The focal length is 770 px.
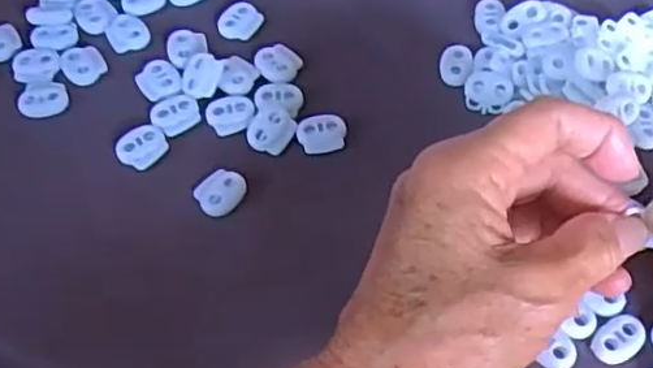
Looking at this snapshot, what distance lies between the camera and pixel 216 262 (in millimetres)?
332

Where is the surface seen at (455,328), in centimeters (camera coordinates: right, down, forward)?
(3.7, 4.1, 21.6)

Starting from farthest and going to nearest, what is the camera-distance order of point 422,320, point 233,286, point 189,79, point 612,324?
point 189,79
point 233,286
point 612,324
point 422,320

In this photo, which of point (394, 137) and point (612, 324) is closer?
point (612, 324)

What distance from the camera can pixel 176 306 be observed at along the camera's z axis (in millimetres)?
328

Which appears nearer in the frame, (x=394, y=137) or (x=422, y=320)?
(x=422, y=320)

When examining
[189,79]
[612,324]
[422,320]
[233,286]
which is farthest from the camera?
[189,79]

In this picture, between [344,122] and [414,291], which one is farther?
[344,122]

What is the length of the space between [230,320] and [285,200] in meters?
0.057

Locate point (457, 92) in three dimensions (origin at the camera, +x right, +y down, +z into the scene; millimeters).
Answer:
(62, -43, 362)

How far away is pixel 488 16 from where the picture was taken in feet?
1.260

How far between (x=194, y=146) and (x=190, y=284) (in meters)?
0.065

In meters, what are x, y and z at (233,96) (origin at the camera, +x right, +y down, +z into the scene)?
(-0.044, -0.041, 0.365)

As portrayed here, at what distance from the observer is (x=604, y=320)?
0.980 ft

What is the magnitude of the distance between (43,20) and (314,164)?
16.0 centimetres

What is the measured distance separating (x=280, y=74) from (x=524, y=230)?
151 mm

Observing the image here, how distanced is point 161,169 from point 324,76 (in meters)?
0.089

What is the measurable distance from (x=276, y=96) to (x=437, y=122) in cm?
7.6

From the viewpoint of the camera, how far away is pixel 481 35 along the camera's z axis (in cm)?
37.6

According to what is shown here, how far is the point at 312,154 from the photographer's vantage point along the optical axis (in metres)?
0.348

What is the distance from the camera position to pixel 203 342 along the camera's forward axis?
0.324m

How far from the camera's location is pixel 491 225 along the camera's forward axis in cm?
23.3

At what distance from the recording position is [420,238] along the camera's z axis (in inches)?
9.01
